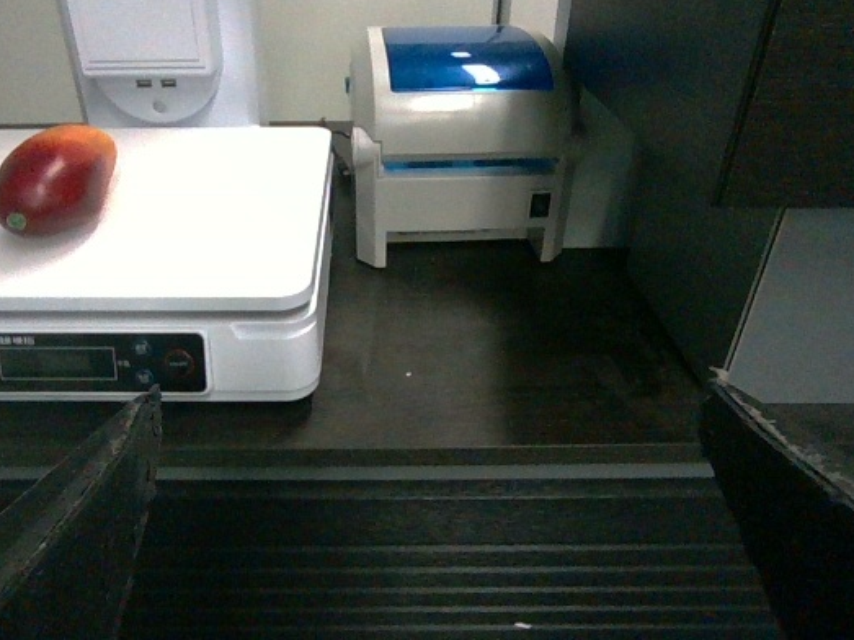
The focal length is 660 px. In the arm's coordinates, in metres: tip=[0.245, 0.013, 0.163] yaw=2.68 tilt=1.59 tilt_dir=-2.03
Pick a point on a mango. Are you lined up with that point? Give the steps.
Mango: at (53, 177)
Going straight down, the gripper lands: below the image
Gap right in the image ≈ -0.194 m
Gap up in the image ≈ 0.283 m
Image right, in the arm's axes = (cos(yaw), sin(yaw)) = (cos(2.68), sin(2.68)) = (-0.895, 0.445)
Image up, in the arm's axes = (-sin(yaw), cos(yaw)) = (-0.445, -0.895)
Move = gap right × image right + gap up × image up = -0.194 × (-0.895, 0.445) + 0.283 × (-0.445, -0.895) = (0.048, -0.340) m
Goal = tip + move = (0.245, 0.013) + (0.048, -0.340) = (0.293, -0.327) m
Distance to move = √(0.048² + (-0.340)²) = 0.343 m
Lined up (within 0.02 m)? 0.343 ≥ 0.02, so no
